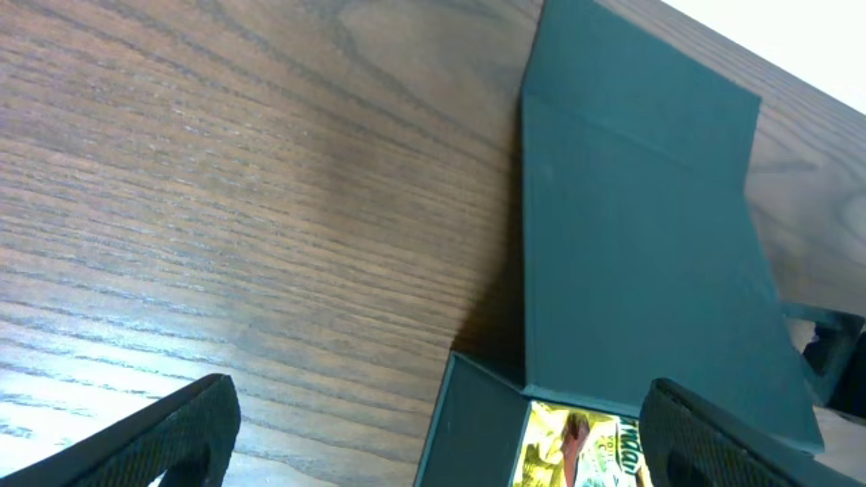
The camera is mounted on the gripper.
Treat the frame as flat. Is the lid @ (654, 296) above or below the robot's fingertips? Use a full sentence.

The lid @ (654, 296) appears above the robot's fingertips in the frame.

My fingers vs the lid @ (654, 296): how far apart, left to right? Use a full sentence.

Relative to the jaws, the side-to-side position of the lid @ (654, 296) is 11.9cm to the right.

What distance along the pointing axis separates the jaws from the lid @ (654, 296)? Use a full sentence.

Looking down the gripper's axis, the fingertips are behind the lid @ (654, 296) by 13.0cm.

